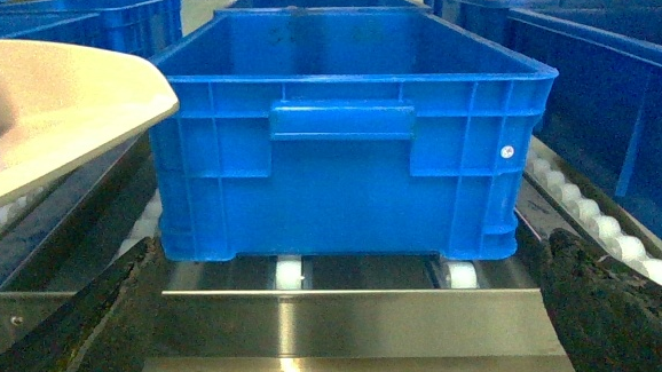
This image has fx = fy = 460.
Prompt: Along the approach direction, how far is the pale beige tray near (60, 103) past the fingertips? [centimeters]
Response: Approximately 20.7 centimetres.

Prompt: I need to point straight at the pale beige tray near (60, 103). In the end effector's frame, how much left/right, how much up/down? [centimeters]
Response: Left by 17.7 centimetres and down by 4.9 centimetres.

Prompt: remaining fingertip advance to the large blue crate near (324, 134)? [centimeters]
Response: Approximately 21.5 centimetres.

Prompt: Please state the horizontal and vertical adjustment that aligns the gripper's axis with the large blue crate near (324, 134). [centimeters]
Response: Right by 0.2 centimetres and down by 7.5 centimetres.

